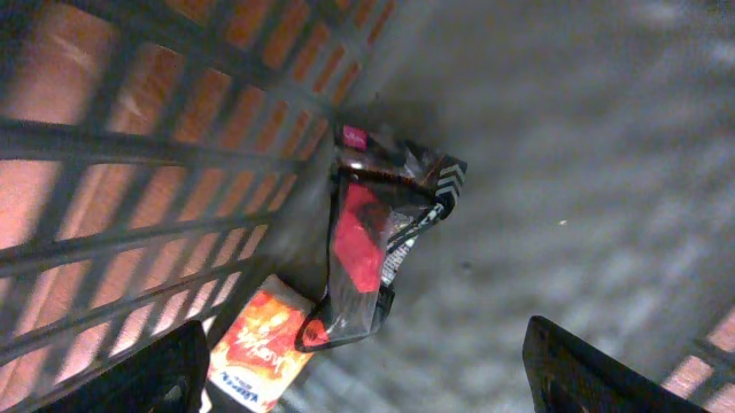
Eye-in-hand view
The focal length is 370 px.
For this image, determine the depth of the spot at pixel (x=132, y=20).
8.6 cm.
The spot at pixel (x=311, y=353) to the spot at pixel (x=479, y=235), how far?
12.7 cm.
How much farther into the scene does the spot at pixel (x=311, y=353) lie than the spot at pixel (x=160, y=282)?
6.9 cm.
Quick one: depth of the spot at pixel (x=479, y=235)?
22.4 cm.
What is the distance between the spot at pixel (x=335, y=244) and the spot at pixel (x=612, y=100), measured point to point?
17.3 cm.
